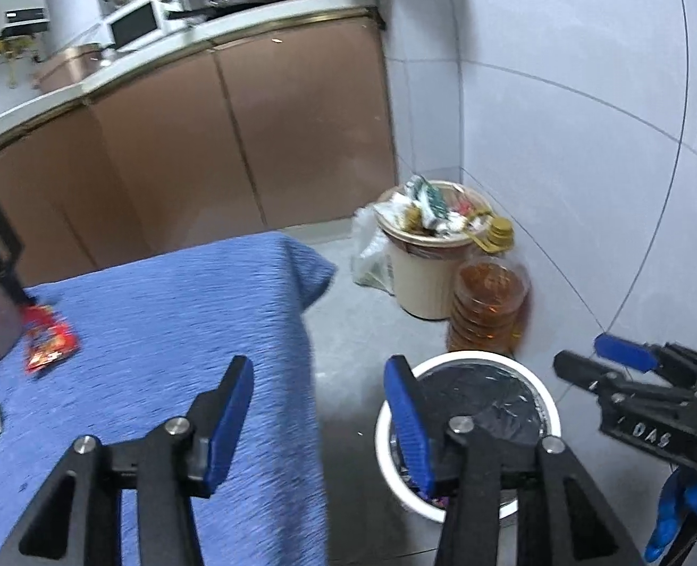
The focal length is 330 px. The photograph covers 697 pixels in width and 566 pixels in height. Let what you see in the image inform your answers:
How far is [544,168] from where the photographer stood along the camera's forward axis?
0.46 meters

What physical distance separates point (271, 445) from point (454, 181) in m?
0.83

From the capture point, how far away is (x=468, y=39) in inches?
20.99

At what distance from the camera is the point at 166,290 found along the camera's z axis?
31.3 cm

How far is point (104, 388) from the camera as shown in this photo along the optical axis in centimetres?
22.1

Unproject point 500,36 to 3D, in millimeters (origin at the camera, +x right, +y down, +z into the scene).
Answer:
(295, -447, 425)

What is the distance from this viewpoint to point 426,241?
627 mm

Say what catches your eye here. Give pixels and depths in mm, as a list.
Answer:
- blue cloth table [154,323]: 277 mm
- red snack wrapper [51,339]: 245 mm

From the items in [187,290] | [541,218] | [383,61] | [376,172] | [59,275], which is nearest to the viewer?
[187,290]

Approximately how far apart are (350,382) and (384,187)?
620 millimetres

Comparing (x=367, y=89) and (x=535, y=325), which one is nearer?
(x=535, y=325)

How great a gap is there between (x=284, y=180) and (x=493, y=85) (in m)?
0.66

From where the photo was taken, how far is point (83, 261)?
656mm

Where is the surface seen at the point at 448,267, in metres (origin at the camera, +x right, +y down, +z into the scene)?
(0.212, -0.033, 0.665)

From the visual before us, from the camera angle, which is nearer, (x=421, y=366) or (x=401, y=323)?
(x=421, y=366)

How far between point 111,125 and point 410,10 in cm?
89.5

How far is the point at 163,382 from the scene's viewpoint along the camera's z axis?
0.22 metres

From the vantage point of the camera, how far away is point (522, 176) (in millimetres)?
540
